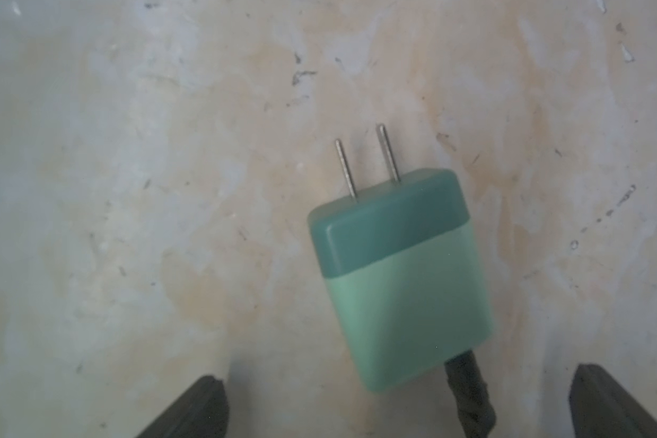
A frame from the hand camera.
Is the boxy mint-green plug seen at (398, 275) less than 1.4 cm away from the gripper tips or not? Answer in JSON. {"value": false}
